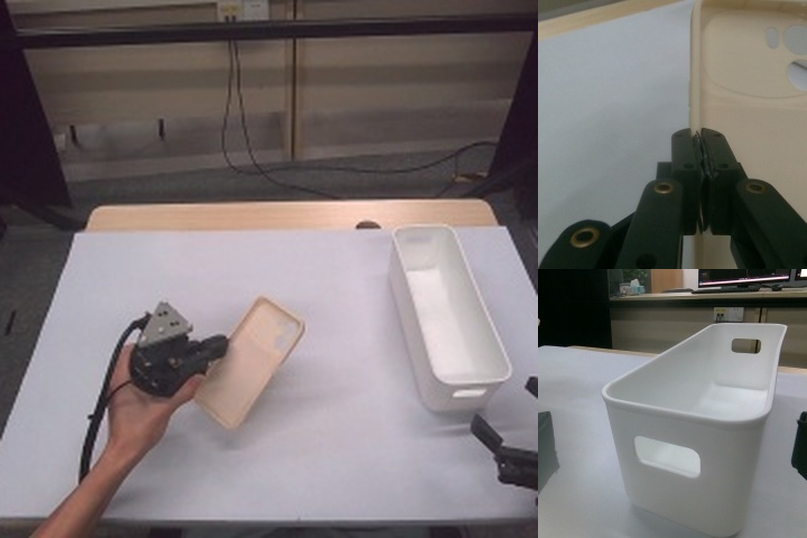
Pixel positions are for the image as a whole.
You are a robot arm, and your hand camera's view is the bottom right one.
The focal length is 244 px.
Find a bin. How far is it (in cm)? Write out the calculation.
Location: (694, 437)
Edges: (602, 395), (762, 434)
Size in pixels = √((762 − 602)² + (434 − 395)²) = 165 px
Real size ≈ 8.9 cm
Depth = focal length × real size / size in pixels = 244 × 8.9 / 165 = 13.2 cm
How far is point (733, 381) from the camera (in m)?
0.37
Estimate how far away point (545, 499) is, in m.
0.20
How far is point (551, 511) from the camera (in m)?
0.19
